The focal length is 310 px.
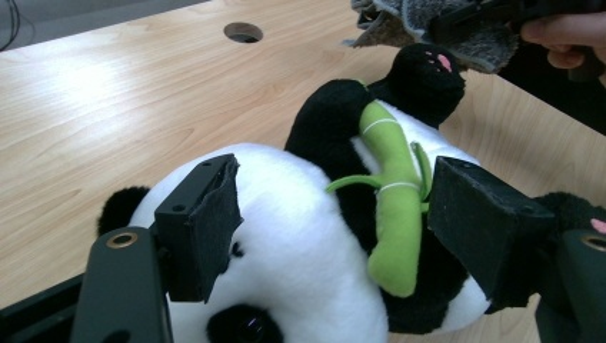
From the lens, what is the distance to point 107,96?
28.2 cm

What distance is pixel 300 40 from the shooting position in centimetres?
40.2

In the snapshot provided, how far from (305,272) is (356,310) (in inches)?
1.04

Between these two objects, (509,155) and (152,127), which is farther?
(509,155)

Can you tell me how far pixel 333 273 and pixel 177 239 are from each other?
0.07 meters

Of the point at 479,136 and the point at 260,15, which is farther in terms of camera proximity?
the point at 260,15

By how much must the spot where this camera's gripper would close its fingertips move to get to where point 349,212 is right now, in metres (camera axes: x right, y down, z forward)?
(0.010, 0.015, 0.022)

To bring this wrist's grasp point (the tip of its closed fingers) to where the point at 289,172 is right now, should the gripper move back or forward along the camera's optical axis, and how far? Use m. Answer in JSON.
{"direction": "forward", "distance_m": 0.022}

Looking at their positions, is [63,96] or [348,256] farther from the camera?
[63,96]

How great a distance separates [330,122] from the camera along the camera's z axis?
0.536 ft

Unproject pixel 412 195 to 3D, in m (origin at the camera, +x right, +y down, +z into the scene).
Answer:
(0.045, 0.010, 0.128)

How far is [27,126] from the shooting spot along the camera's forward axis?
24.6 centimetres

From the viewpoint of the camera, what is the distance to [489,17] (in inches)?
9.93

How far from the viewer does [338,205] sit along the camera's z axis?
132 millimetres

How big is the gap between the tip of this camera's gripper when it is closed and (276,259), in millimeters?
36

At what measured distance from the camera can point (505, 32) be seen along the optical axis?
0.27 metres

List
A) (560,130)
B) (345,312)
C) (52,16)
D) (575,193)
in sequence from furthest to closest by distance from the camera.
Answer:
(52,16) > (560,130) > (575,193) > (345,312)

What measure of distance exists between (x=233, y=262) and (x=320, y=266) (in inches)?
1.28

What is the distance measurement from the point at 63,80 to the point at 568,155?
54.0 cm

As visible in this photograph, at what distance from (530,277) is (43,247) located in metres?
0.25

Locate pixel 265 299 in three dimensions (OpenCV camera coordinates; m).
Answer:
(-0.014, 0.048, 0.116)

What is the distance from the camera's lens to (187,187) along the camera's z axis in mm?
80

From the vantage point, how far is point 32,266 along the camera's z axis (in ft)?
0.62

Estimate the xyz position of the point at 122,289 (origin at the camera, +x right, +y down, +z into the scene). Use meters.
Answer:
(-0.032, 0.021, 0.055)

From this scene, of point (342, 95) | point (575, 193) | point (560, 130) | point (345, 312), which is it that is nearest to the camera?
point (345, 312)

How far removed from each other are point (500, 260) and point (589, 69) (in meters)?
0.31

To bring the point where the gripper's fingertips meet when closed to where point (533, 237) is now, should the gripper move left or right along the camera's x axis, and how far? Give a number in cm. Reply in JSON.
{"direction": "right", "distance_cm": 4.0}
